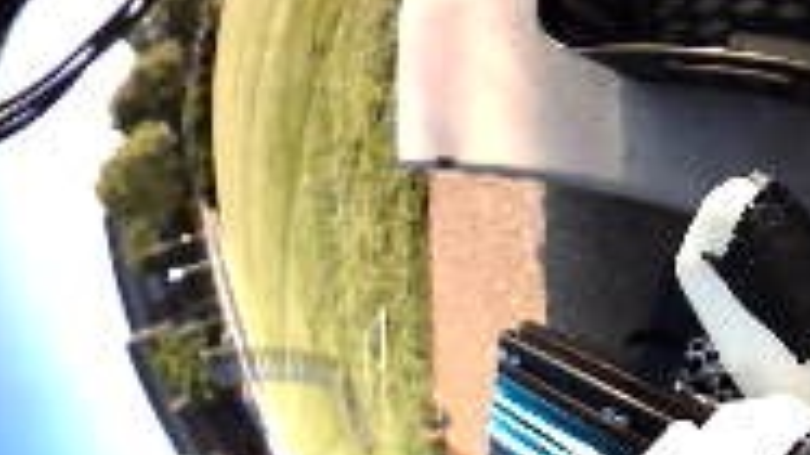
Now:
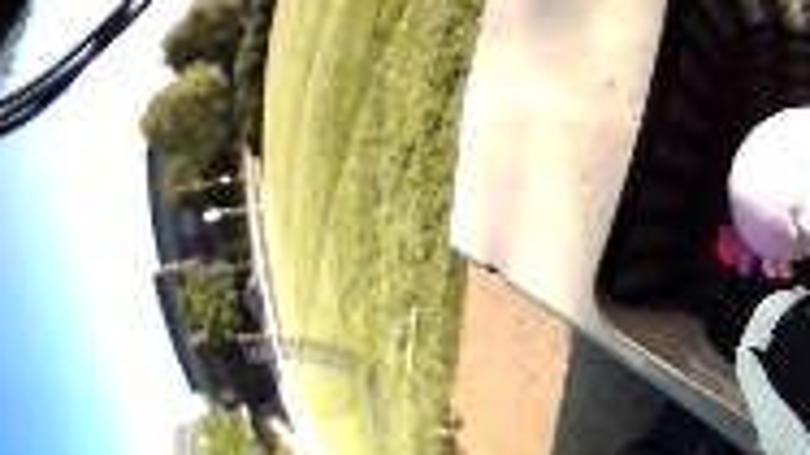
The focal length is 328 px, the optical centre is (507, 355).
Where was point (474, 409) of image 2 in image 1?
[458, 399]
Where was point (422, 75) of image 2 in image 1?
[362, 70]
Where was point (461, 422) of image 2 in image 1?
[448, 419]
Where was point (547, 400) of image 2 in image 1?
hidden
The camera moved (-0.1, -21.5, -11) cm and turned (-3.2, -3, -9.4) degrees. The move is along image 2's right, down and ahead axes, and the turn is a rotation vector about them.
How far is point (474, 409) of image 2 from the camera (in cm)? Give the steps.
Match in image 1: (458, 399)
Lens distortion: small
Corrected for the turn = (458, 399) rotated by (3.2, 3, 9.4) degrees = (471, 373)
Disparity in y = 373 - 409 = -36 px
Pixels from centre = 373 - 355 = 18 px
Depth = (focal length * move down - pixels from centre * move ahead) / disparity = (328 * (-21.5) - 18 * (-11)) / (-36) = (-7052 - (-198)) / (-36) = -6854 / (-36) = 190.4 cm
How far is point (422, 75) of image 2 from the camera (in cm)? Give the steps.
Match in image 1: (362, 70)
Lens distortion: too large to triangulate
Depth: about 132.8 cm
